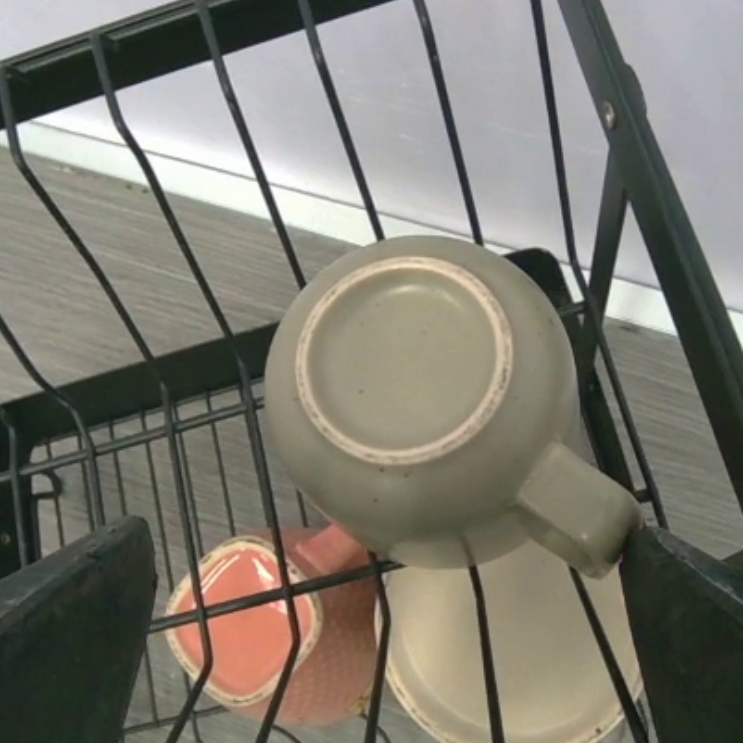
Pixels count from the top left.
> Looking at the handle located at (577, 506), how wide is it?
0.020 m
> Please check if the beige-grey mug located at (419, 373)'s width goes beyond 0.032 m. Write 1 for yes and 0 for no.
1
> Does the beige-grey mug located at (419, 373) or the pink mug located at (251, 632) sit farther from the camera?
the pink mug
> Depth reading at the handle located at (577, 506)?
0.138 m
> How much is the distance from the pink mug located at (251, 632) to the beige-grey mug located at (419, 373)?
0.152 m
